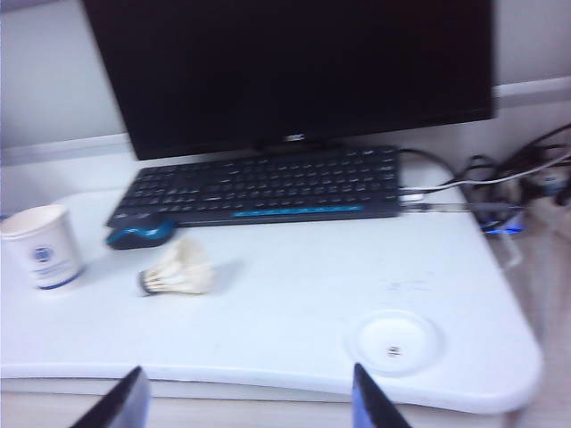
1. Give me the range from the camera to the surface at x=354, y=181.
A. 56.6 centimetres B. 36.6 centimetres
A. 56.6 centimetres
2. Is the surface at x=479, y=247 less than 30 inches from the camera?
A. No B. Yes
B. Yes
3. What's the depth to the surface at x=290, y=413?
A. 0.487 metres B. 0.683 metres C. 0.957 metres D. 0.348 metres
D. 0.348 metres
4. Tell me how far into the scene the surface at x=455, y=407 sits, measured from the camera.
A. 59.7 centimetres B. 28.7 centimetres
B. 28.7 centimetres
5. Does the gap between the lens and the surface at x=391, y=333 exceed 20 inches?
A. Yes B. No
B. No
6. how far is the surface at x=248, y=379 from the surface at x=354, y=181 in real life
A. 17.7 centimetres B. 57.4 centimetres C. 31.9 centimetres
C. 31.9 centimetres
